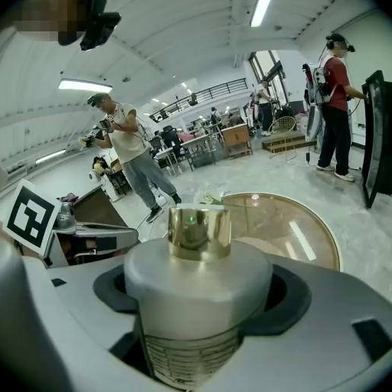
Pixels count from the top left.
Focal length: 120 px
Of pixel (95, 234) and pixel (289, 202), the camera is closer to pixel (95, 234).
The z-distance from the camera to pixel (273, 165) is 163 cm.
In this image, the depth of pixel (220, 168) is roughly 242 cm.
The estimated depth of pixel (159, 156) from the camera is 286 cm.
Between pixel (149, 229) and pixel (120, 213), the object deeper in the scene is pixel (120, 213).
